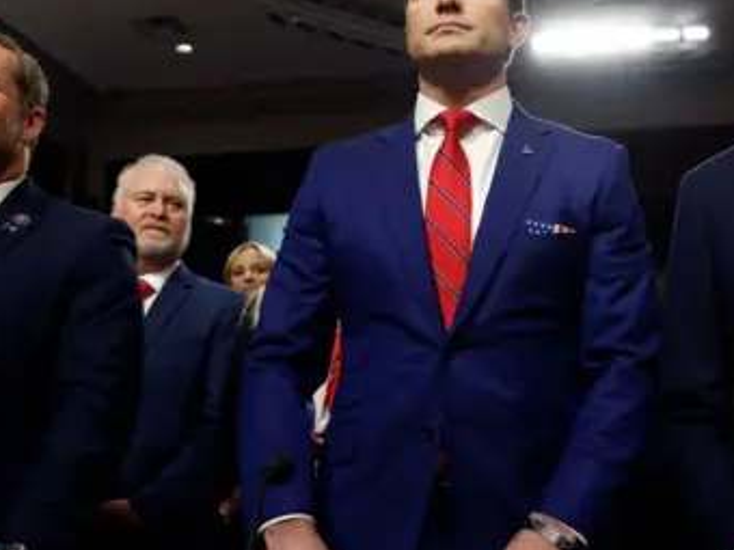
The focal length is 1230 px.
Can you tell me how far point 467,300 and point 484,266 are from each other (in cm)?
5

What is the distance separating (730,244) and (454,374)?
1.24ft

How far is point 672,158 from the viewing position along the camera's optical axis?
7641 millimetres

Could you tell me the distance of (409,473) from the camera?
60.5 inches

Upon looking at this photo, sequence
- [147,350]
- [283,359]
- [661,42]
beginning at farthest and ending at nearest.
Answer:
[661,42] > [147,350] > [283,359]

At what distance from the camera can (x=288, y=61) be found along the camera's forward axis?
25.6ft

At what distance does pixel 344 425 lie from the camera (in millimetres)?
1601

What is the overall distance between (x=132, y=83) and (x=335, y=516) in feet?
23.2

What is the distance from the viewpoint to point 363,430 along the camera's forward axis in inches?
62.1

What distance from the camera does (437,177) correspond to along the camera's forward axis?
66.5 inches

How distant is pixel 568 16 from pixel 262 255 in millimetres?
3483

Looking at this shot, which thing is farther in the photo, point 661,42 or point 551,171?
point 661,42

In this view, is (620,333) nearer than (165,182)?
Yes

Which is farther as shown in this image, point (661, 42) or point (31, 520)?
point (661, 42)

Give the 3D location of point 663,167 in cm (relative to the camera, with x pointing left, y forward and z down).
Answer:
(-187, 764, -68)

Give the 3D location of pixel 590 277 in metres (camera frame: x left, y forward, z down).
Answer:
(-0.30, 1.61, 0.00)

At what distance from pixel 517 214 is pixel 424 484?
0.37 metres

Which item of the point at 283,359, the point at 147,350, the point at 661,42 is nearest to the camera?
the point at 283,359

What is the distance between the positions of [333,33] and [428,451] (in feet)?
19.4

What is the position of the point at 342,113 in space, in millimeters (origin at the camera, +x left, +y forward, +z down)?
(163, 8171, -1076)

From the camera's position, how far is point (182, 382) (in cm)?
280

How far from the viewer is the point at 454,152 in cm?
171

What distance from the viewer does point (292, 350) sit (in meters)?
1.65
